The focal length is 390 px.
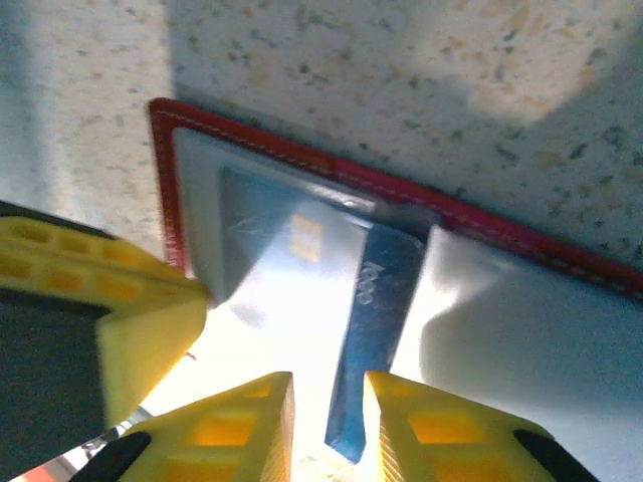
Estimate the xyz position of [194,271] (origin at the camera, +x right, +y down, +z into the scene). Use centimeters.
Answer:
(-4.2, 0.9, 12.7)

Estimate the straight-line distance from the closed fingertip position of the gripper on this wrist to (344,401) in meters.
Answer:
0.019

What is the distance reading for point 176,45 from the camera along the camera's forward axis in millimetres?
99

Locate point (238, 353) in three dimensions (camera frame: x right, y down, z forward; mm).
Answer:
(-30, 39, 140)

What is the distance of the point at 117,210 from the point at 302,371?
3.79 inches

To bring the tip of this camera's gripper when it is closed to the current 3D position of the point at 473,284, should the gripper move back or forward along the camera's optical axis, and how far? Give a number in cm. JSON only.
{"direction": "back", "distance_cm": 1.8}

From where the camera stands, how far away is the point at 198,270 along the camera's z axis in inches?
4.95

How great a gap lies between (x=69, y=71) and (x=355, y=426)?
0.145 meters

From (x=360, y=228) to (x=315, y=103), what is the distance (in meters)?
0.028

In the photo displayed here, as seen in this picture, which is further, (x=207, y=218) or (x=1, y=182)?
(x=1, y=182)

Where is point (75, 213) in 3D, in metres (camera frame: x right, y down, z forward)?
(-0.112, -0.014, 0.176)

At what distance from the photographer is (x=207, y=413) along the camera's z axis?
0.230 feet

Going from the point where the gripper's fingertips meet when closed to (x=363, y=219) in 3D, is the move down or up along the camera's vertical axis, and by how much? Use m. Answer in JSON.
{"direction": "up", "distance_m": 0.040}

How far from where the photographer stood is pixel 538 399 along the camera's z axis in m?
0.078

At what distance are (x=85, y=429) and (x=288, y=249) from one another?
0.225 ft

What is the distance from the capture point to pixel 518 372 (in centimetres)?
7.8

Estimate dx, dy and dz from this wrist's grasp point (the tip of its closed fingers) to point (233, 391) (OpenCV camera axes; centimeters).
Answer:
(-1.9, -0.5, -1.4)

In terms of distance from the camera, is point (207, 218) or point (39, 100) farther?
point (39, 100)

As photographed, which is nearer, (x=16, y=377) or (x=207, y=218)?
(x=16, y=377)

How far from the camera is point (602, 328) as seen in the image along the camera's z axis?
67 mm

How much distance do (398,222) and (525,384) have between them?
0.135 ft

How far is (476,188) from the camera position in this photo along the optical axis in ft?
0.241

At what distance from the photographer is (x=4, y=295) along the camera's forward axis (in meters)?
0.080

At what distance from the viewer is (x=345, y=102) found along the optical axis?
80 millimetres

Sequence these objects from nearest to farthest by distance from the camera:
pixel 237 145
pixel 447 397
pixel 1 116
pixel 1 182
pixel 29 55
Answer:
pixel 447 397, pixel 237 145, pixel 29 55, pixel 1 116, pixel 1 182

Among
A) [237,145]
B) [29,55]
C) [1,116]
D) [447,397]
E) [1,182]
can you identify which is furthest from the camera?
[1,182]

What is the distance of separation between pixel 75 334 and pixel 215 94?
6.5cm
